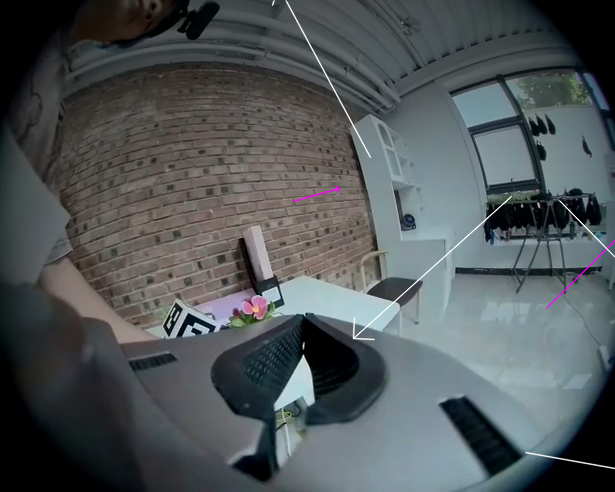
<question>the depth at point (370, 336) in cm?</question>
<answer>7.3</answer>
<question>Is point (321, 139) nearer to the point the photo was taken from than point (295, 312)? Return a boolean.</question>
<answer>False</answer>
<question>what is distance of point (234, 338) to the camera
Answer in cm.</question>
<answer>6.7</answer>
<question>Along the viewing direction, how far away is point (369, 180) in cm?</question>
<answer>123.3</answer>
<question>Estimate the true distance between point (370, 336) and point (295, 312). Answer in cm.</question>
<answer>47.7</answer>
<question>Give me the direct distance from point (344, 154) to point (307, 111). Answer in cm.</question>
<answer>50.9</answer>
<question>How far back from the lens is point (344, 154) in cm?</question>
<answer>122.5</answer>
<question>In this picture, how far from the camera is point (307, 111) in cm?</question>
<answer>100.7</answer>
